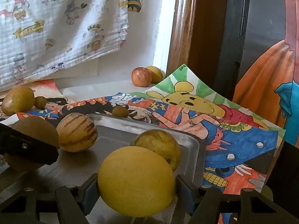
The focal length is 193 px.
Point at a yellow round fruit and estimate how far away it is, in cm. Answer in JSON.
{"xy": [135, 180], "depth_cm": 11.4}
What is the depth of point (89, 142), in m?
0.231
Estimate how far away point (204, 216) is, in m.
0.066
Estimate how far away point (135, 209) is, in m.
0.114
